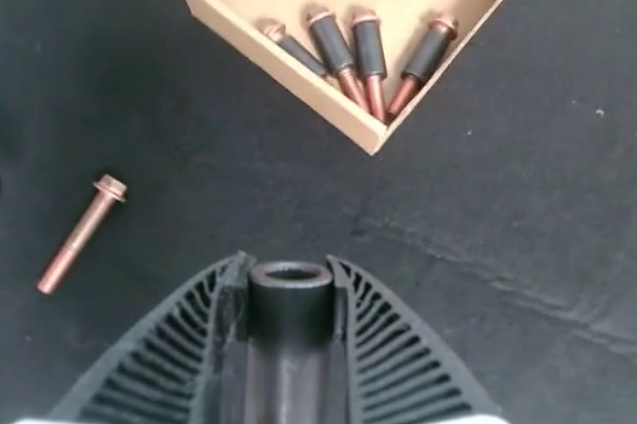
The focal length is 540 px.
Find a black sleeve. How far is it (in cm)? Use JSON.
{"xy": [290, 370], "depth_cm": 12.5}
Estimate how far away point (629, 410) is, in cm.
31.5
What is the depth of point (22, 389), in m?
0.30
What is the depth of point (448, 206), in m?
0.34
